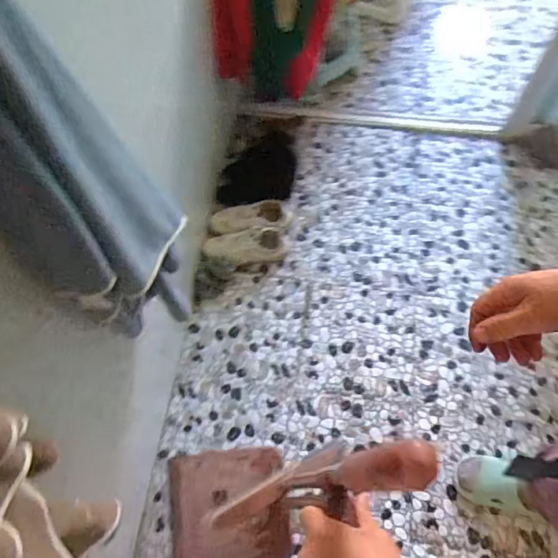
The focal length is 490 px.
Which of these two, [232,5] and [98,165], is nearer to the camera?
[98,165]

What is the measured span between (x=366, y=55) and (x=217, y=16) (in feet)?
1.787

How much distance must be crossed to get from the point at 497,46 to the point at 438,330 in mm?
1107

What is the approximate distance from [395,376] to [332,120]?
85.9 cm

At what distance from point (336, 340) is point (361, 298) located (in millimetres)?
136

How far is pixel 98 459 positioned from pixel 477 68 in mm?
1667

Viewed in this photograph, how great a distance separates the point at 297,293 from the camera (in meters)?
1.337

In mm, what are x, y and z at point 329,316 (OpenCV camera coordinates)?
(133, 100, 1312)

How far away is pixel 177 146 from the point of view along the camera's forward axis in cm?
156.9

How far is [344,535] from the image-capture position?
0.365 meters

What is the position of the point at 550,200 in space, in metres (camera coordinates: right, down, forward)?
(0.798, -0.231, 1.451)

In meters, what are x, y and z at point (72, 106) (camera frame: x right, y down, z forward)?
(-0.210, -0.175, 0.502)

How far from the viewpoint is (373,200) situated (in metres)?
1.456

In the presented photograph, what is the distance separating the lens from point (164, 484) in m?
1.146

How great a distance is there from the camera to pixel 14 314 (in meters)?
1.216

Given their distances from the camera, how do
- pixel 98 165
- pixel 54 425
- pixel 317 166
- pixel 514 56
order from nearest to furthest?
pixel 98 165 < pixel 54 425 < pixel 317 166 < pixel 514 56

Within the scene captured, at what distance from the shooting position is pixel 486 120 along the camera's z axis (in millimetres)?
1568

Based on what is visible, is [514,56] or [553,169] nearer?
[553,169]

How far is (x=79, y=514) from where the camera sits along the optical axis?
58.2 cm

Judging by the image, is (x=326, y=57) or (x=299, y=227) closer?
(x=299, y=227)

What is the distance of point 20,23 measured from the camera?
43.0cm

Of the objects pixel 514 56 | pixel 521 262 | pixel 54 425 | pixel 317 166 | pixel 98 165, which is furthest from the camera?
pixel 514 56

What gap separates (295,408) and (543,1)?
66.63 inches
